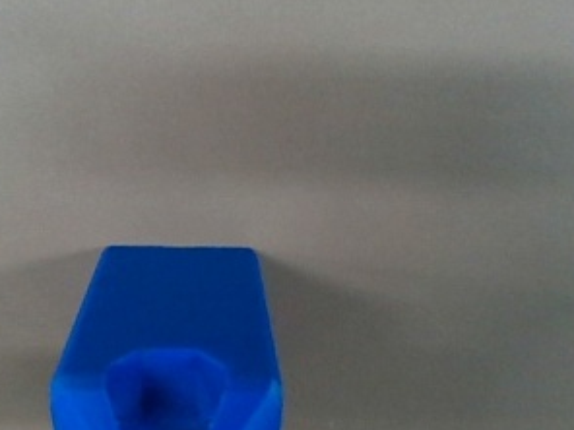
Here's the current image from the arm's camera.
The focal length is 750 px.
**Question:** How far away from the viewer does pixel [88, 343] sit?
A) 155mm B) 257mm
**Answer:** A

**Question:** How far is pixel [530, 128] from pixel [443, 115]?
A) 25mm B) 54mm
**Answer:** A

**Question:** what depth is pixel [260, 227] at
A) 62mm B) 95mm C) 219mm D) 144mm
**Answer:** C

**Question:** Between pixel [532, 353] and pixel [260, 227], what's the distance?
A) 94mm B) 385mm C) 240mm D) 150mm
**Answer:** A

